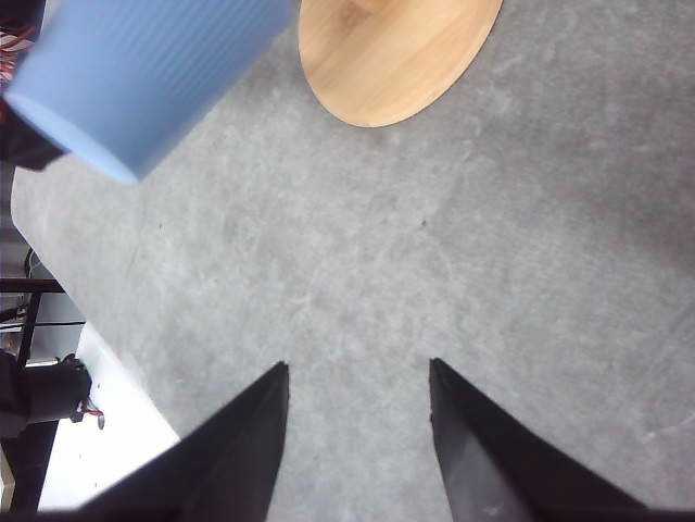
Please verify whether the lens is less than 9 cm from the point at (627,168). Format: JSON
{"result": false}
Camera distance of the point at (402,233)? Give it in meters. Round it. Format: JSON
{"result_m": 0.29}
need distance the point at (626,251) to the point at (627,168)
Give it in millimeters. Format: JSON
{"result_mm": 36}
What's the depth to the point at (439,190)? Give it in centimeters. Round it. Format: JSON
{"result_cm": 27}
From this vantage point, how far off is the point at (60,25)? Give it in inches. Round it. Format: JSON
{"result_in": 7}
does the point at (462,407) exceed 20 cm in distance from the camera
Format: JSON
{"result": false}
